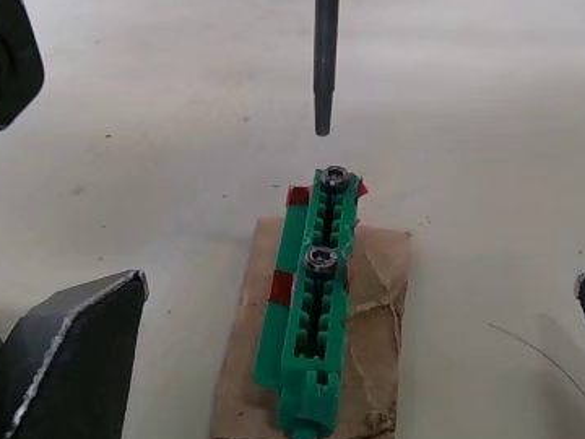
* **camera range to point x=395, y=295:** 115 millimetres
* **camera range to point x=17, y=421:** 60 millimetres
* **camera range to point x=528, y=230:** 137 millimetres
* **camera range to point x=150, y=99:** 185 millimetres
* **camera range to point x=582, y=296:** 107 millimetres
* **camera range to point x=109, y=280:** 96 millimetres
